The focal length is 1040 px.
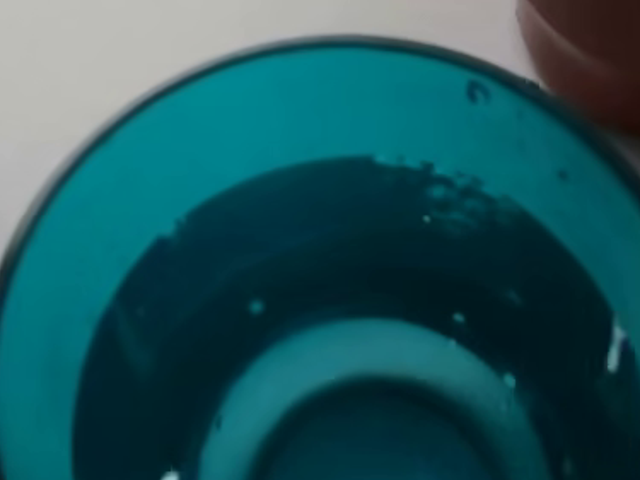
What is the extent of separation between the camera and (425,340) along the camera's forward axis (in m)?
0.17

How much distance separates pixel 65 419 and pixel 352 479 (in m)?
0.07

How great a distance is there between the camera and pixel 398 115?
128 millimetres

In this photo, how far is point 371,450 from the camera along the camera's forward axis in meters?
0.18

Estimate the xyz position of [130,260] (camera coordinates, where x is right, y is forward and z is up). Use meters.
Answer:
(-0.024, 0.133, -0.003)

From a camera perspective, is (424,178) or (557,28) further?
(557,28)

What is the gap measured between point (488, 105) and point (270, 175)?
1.30 inches

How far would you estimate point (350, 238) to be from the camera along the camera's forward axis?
0.15 metres

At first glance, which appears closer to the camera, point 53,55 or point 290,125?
point 290,125

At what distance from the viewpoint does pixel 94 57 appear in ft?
0.81

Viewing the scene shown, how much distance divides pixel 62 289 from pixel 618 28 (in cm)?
11.7

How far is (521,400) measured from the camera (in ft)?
0.54

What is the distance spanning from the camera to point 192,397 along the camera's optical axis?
16.0 centimetres

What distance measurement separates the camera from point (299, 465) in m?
0.18

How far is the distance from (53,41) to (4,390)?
16.0 cm

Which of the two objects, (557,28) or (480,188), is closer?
(480,188)

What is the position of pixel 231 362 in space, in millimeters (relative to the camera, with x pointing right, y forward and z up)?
(-14, 165, -19)

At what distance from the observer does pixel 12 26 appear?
0.25 metres

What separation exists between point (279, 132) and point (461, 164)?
0.02 meters

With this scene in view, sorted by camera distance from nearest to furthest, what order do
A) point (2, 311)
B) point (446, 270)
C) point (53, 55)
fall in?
point (2, 311) < point (446, 270) < point (53, 55)

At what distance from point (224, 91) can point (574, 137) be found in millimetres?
41

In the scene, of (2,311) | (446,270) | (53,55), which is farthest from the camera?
(53,55)

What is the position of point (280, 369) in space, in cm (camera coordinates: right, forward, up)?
(-0.6, 17.2, -2.1)
